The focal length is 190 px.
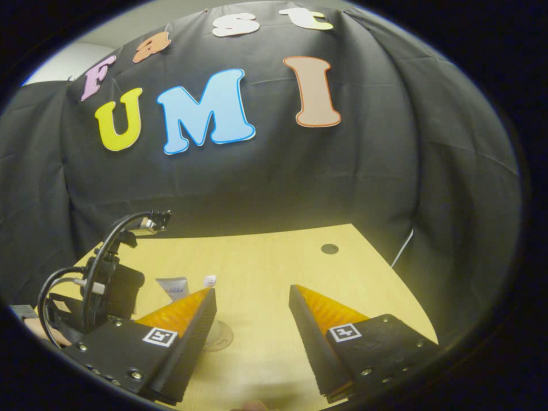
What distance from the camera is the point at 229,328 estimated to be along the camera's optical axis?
0.29 metres

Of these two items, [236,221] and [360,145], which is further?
[236,221]

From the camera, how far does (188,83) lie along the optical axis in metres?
0.49

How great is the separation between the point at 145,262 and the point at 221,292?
31.7 centimetres

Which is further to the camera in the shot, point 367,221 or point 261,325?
point 367,221

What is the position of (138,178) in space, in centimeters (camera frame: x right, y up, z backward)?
(-56.8, 13.8, -62.0)

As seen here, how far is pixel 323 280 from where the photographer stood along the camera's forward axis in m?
0.42

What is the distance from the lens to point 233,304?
35.6cm

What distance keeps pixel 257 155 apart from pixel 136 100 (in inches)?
25.10

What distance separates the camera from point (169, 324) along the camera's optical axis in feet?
0.24

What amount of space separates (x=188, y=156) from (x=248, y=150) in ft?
0.75

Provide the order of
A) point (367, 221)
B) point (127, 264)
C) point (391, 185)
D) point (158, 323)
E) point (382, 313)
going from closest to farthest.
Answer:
point (158, 323) < point (382, 313) < point (127, 264) < point (391, 185) < point (367, 221)

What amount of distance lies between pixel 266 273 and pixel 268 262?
0.155 feet

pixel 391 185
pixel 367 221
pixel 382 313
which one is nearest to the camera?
pixel 382 313

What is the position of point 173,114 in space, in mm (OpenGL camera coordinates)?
(-361, 396, -536)

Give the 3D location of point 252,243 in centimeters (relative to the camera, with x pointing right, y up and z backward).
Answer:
(-7.1, -14.6, -61.2)

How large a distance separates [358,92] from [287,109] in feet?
0.88

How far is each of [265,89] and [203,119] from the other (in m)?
0.24

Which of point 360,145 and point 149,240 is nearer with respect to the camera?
point 360,145

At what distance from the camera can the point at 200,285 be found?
0.41m

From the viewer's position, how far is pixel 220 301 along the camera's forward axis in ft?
1.19

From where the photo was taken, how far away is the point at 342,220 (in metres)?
0.66

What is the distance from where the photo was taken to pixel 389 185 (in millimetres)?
570
